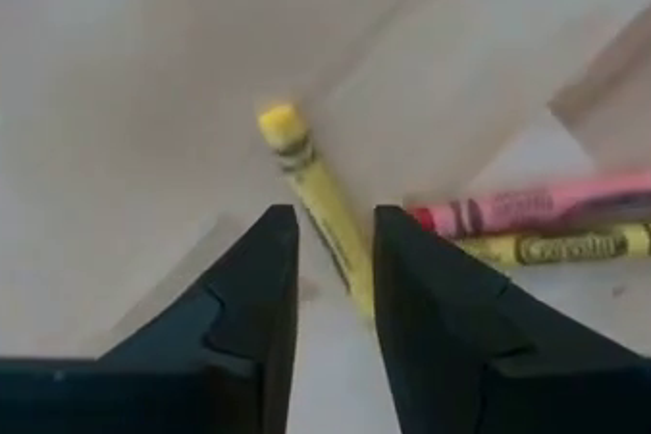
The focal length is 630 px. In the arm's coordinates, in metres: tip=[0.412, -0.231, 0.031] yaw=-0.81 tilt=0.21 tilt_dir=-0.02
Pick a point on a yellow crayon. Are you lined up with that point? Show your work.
Yellow crayon: at (320, 205)
Spot straight below the gripper: (305, 181)
Error right in the picture ≈ 0.004 m
Error up in the picture ≈ -0.006 m
Picture right, in the arm's axes = (cos(yaw), sin(yaw)) = (cos(-0.81), sin(-0.81)) = (0.689, -0.724)
Picture up, in the arm's axes = (-sin(yaw), cos(yaw)) = (0.724, 0.689)
Move = error right · picture right + error up · picture up = 0.004 · (0.689, -0.724) + (-0.006) · (0.724, 0.689) = (-0.002, -0.007) m
Target = tip + move = (0.412, -0.231) + (-0.002, -0.007) = (0.410, -0.238) m
Length of the move = √((-0.002)² + (-0.007)²) = 0.007 m
Lined up (within 0.02 m)? 0.007 < 0.02, so yes
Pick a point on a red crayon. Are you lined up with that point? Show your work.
Red crayon: at (584, 193)
Spot straight below the gripper: (305, 181)
Error right in the picture ≈ 0.069 m
Error up in the picture ≈ -0.006 m
Picture right, in the arm's axes = (cos(yaw), sin(yaw)) = (cos(-0.81), sin(-0.81)) = (0.689, -0.724)
Picture up, in the arm's axes = (-sin(yaw), cos(yaw)) = (0.724, 0.689)
Move = error right · picture right + error up · picture up = 0.069 · (0.689, -0.724) + (-0.006) · (0.724, 0.689) = (0.043, -0.054) m
Target = tip + move = (0.412, -0.231) + (0.043, -0.054) = (0.455, -0.285) m
Length of the move = √(0.043² + (-0.054)²) = 0.069 m
Lined up (within 0.02 m)? 0.069 ≥ 0.02, so no
